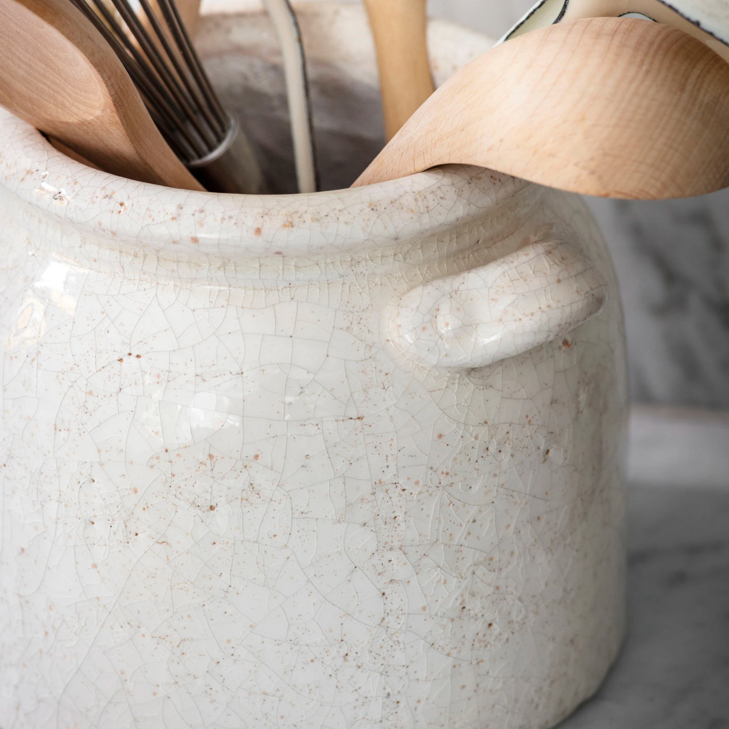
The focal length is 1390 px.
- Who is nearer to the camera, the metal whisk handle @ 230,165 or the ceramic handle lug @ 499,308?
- The ceramic handle lug
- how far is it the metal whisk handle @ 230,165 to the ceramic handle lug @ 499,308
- Approximately 13.3 cm
